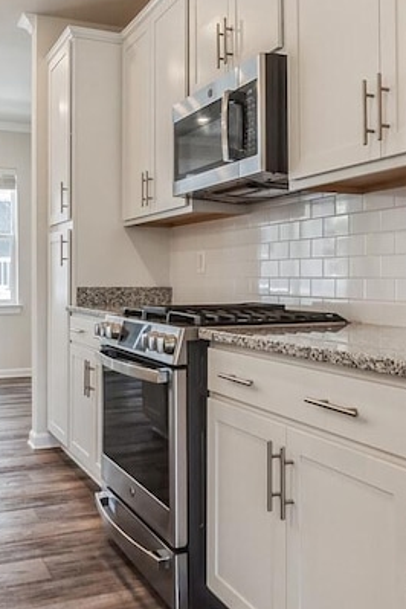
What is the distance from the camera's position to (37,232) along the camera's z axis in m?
4.02

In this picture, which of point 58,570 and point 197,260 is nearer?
point 58,570

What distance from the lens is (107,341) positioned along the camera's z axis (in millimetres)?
2751

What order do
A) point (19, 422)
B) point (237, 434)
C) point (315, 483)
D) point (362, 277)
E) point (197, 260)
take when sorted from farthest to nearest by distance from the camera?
point (19, 422)
point (197, 260)
point (362, 277)
point (237, 434)
point (315, 483)

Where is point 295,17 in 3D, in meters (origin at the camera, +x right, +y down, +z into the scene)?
(0.29, -0.90, 2.06)

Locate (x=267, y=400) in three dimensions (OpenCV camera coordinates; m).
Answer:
(0.17, 0.24, 1.80)

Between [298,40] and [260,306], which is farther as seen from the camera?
[260,306]

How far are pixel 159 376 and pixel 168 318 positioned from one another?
0.23 metres

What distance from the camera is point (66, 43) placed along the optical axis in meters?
3.58

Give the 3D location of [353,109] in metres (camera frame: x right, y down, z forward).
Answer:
(0.41, -0.54, 1.83)

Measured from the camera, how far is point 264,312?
262 cm

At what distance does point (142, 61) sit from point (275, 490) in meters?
2.34

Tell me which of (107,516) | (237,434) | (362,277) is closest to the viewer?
(237,434)

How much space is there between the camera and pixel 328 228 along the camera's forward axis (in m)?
2.50

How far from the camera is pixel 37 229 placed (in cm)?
403

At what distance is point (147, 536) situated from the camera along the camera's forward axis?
2.33 meters

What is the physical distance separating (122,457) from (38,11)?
2827 mm

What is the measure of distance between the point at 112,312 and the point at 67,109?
4.36 ft

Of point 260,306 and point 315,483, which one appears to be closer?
point 315,483

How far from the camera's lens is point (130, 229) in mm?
3687

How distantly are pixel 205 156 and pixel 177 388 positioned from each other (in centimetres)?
92

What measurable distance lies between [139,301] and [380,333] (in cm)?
190

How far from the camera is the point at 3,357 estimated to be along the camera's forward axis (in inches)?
262
